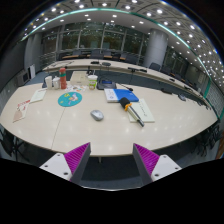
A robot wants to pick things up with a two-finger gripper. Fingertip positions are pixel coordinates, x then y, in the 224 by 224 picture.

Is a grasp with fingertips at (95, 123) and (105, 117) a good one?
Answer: No

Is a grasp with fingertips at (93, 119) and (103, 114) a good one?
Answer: Yes

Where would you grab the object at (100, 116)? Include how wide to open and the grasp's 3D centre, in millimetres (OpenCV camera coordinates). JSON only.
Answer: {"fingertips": [[92, 119], [104, 115]], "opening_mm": 86, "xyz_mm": [-88, 37, 564]}

